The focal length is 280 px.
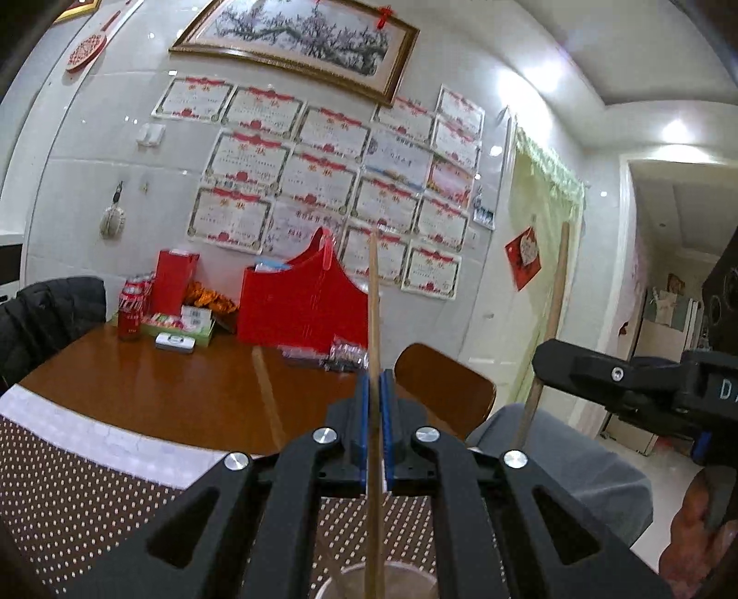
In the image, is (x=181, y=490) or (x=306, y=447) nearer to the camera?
(x=306, y=447)

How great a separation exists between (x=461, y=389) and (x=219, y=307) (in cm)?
74.4

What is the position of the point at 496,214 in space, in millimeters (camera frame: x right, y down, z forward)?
(620, -464, 1264)

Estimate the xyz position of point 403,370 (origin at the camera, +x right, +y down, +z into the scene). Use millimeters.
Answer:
(115, 221, 987)

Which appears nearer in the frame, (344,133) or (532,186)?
(344,133)

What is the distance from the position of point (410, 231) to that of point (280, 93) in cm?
74.9

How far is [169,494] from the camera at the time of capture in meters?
0.193

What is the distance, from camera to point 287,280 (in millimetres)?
752

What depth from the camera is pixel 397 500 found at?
0.997 feet

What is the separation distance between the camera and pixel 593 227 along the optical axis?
1579 millimetres

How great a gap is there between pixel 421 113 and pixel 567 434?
124.1cm

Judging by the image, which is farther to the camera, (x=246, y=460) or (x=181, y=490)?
(x=181, y=490)

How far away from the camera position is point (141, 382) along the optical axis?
362 mm

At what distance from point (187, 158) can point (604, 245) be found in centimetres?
243.1

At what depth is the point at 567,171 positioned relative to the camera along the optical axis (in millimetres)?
1474

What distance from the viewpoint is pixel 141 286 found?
1.804 feet

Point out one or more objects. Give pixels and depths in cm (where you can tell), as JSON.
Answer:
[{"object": "pink cup", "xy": [395, 574]}, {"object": "brown wooden table", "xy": [185, 382], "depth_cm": 43.0}, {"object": "upright wooden chopstick", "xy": [374, 300], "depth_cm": 15.9}, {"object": "red bag", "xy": [299, 304], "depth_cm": 78.0}]

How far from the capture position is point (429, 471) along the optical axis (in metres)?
0.068
